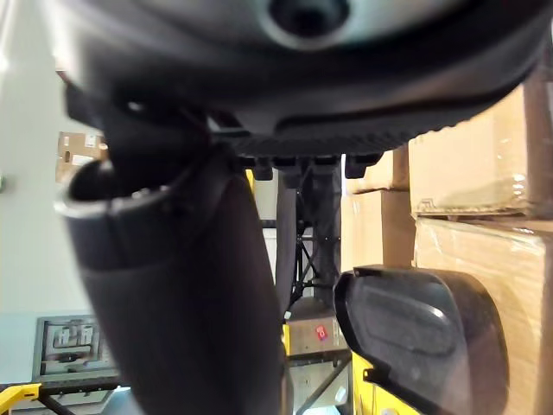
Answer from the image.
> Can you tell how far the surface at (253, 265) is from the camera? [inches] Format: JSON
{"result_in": 2.7}
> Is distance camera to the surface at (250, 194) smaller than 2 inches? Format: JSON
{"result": false}
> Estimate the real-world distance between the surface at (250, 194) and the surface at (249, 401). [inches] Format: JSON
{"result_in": 2.2}
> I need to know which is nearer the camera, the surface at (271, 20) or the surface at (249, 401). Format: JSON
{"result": "surface at (271, 20)"}
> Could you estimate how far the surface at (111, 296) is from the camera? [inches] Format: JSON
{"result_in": 2.0}
